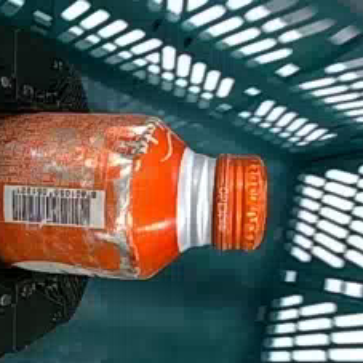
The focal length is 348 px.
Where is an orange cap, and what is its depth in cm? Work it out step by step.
Location: (240, 202)
Endpoints: (239, 156), (239, 248)
Span in the image = 248 - 156 = 92 px
Real span: about 3.6 cm
Distance from the camera = focal length * real span / span in the image = 348 * 3.6 / 92 = 13.6 cm
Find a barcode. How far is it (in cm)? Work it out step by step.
Location: (53, 206)
Endpoints: (52, 225), (54, 188)
Span in the image = sqrt((54 - 52)^2 + (225 - 188)^2) = 37 px
Real span: about 1.3 cm
Distance from the camera = focal length * real span / span in the image = 348 * 1.3 / 37 = 12.2 cm
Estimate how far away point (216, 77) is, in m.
0.29
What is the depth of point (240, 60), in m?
0.26
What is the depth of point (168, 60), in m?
0.28
